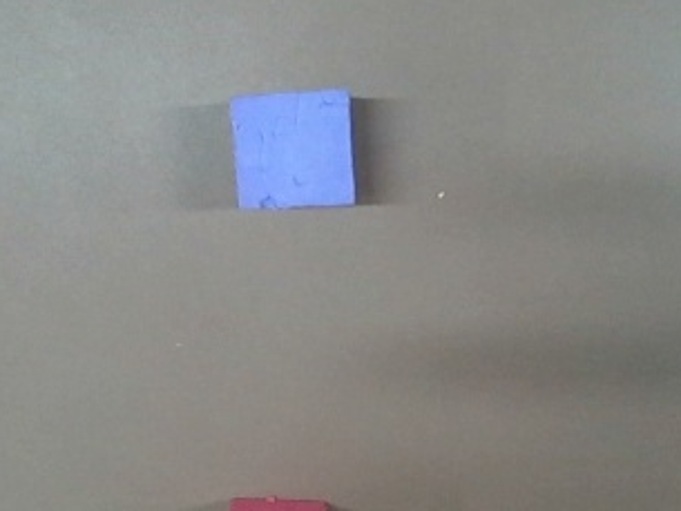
how far away is the surface at <210, 329> from the camera in this shot
Answer in inches. Return JSON. Answer: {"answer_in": 21.0}
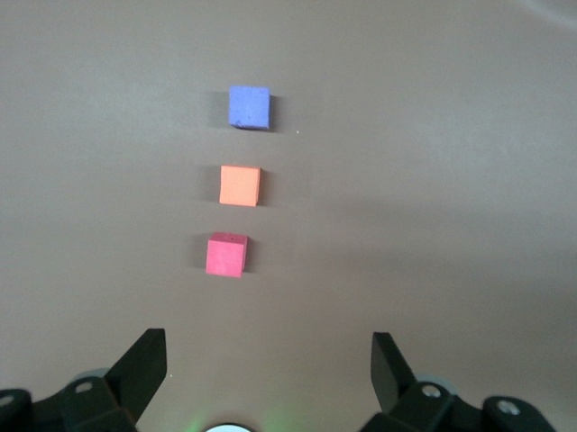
how far away is the surface at <96, 292> from the camera in this shot
Answer in inches. Return JSON. Answer: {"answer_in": 25.7}
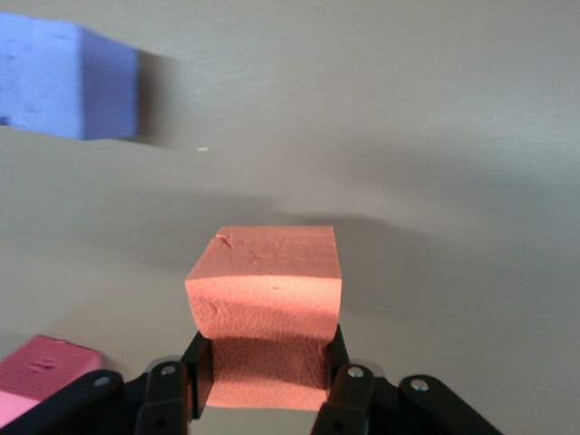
how far away is the surface at <98, 259> from the camera in this shot
Answer in inches. Return JSON. Answer: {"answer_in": 11.1}
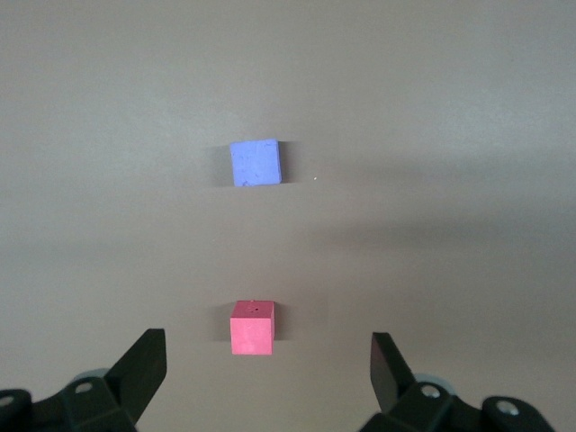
how far away is the surface at <496, 97> from the camera in this shot
Answer in inches. Return JSON. Answer: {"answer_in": 19.7}
